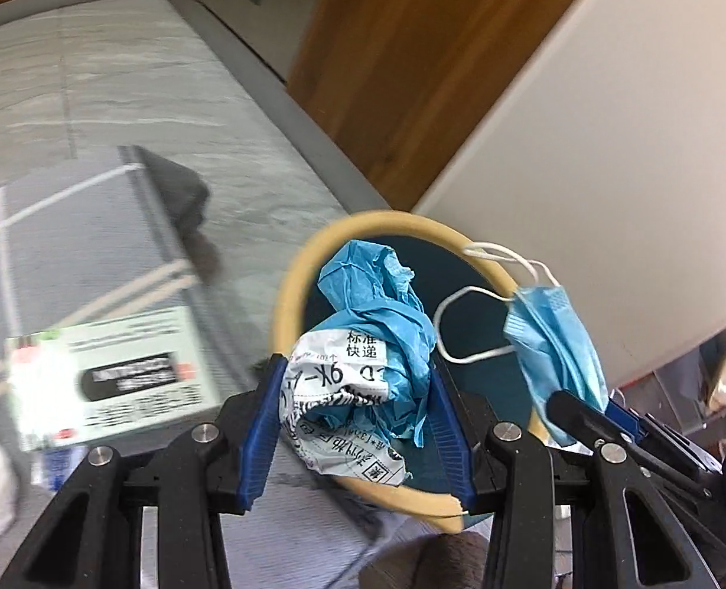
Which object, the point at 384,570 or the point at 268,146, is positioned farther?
the point at 268,146

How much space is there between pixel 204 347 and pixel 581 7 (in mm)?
407

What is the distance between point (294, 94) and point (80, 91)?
1.728 ft

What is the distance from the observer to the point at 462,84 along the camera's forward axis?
0.413 m

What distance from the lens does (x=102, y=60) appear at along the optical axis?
619 millimetres

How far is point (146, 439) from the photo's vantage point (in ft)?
0.588

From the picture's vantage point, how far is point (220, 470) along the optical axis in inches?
2.59

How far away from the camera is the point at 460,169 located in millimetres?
359

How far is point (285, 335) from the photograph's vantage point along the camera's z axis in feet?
0.723

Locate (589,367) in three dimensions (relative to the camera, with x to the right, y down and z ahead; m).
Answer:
(0.122, 0.041, 0.166)

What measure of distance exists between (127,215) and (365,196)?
44.3 centimetres

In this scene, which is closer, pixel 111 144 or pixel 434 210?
pixel 434 210

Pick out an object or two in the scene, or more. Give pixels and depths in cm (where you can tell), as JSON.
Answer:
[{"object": "waste bin", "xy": [291, 293], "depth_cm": 23.8}, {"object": "grey tiled floor", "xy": [67, 80]}]

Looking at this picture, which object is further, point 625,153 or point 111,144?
point 111,144

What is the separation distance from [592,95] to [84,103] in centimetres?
90.0

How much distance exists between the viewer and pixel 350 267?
12.0cm

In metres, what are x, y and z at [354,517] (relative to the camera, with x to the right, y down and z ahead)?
(-0.005, 0.149, 0.210)

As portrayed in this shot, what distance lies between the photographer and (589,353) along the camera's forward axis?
0.169 metres
